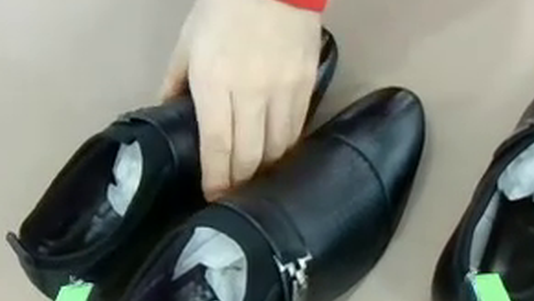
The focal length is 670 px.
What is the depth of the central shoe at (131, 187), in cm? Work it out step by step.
Actual size: about 15.0 cm
Opposite edges: (38, 288), (195, 118)
Size in the image = sqrt((195 - 38)^2 + (288 - 118)^2) = 231 px
Depth = focal length * actual size / size in the image = 670 * 15.0 / 231 = 43.5 cm
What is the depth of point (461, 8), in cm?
51.6
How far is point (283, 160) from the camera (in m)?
0.427
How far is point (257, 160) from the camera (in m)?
0.422
